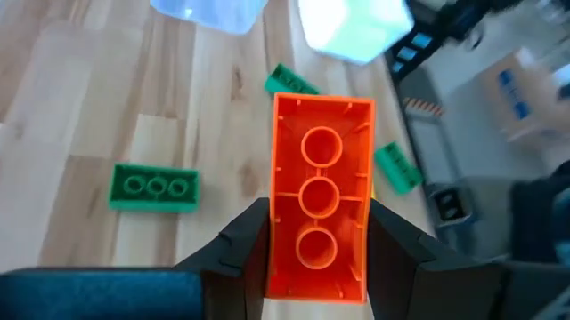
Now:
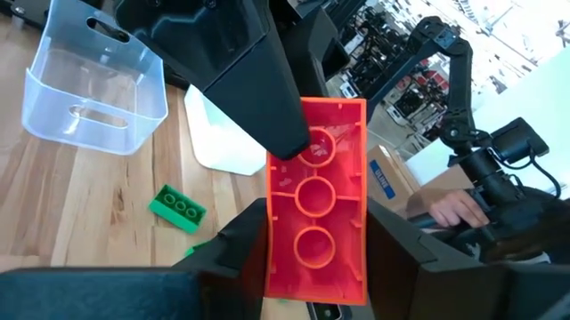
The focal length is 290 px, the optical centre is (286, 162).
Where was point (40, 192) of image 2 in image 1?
[170, 65]
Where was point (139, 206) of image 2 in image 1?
[256, 86]
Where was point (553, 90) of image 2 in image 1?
out of view
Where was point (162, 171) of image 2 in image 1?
[275, 51]
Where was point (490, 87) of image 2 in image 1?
out of view
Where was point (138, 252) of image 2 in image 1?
[258, 128]
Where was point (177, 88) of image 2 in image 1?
out of view
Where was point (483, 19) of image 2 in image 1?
out of view
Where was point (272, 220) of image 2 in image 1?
moved
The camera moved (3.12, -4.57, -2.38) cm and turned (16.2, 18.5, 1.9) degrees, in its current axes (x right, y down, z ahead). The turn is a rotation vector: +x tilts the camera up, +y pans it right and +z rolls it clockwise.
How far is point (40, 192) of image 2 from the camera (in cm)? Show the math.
Match in image 1: (170, 65)
Lens distortion: small
With the camera's turn undone = (170, 65) rotated by (-16.2, -18.5, -1.9) degrees = (49, 146)
Disparity in y = 146 − 192 = -46 px
Pixels from centre = 146 − 162 = -16 px
Depth = (focal length × move down − pixels from centre × move ahead) ÷ disparity = (290 × (-4.57) − (-16) × (-2.38)) ÷ (-46) = (-1325.3 − 38.08) ÷ (-46) = -1363.38 ÷ (-46) = 29.6 cm
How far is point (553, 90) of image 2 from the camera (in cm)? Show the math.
Match in image 1: out of view, so can't triangulate
Depth by eye ≈ 235.7 cm
